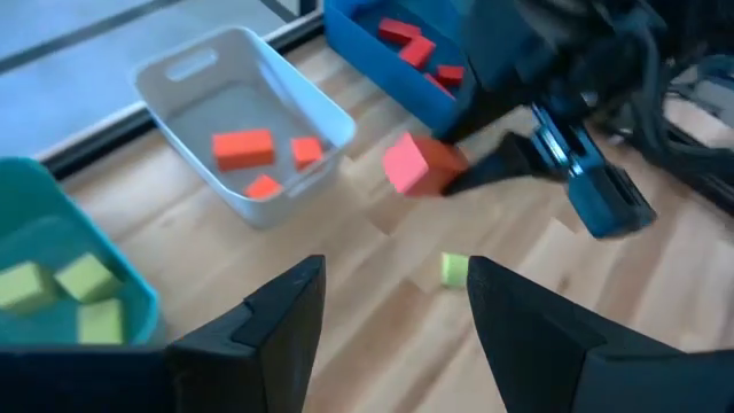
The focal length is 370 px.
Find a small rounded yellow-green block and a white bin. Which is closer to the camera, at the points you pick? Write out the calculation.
Small rounded yellow-green block: at (454, 262), depth ≈ 39.3 cm
White bin: at (223, 86), depth ≈ 44.6 cm
Depths: 39.3 < 44.6
Answer: small rounded yellow-green block
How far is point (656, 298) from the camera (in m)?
0.432
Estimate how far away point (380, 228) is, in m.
0.411
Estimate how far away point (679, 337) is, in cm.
41.4
